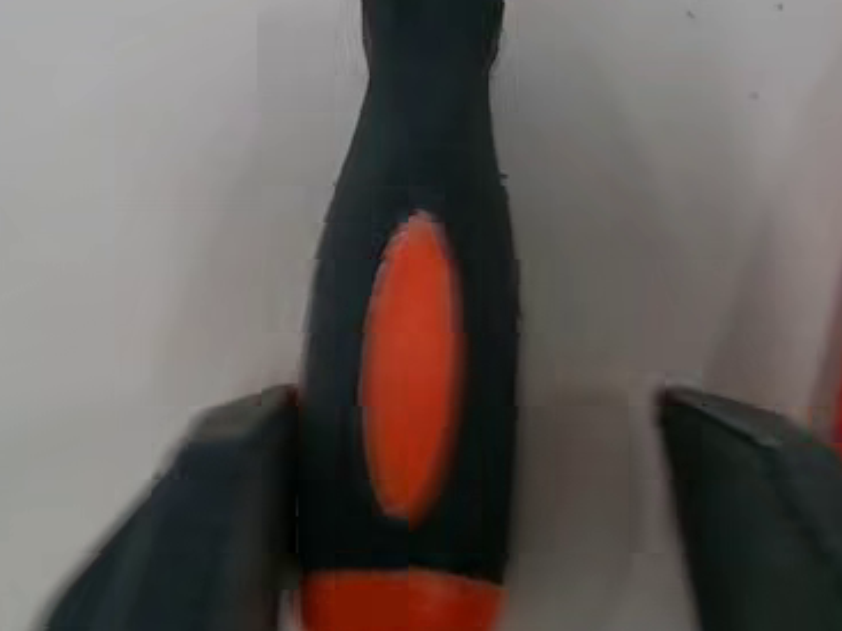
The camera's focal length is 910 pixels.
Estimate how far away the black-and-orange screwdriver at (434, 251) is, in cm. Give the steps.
Real size ~ 2.1 cm
Edge pixels: (319, 248), (511, 253)
Apparent size = sqrt((511 - 319)**2 + (253 - 248)**2) = 192 px
Distance from the camera = focal length * real size / apparent size = 910 * 2.1 / 192 = 10.0 cm
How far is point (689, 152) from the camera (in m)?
0.110
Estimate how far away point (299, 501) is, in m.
0.093
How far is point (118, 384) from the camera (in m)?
0.105
